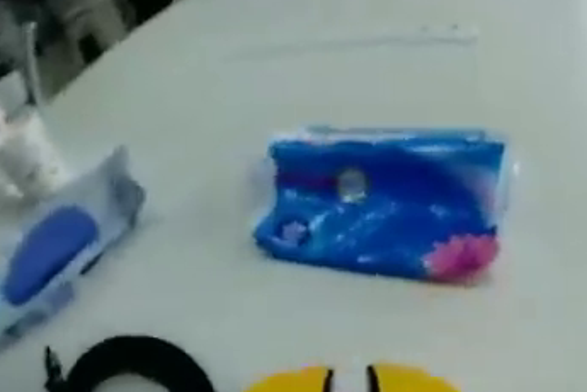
the blue packet depth (from camera) - 19.6 cm
length estimate for the blue packet - 12.3 cm
camera-to-wipes pack distance - 21.1 cm
d(the blue packet at x=381, y=200, the wipes pack at x=50, y=254) - 24.7 cm
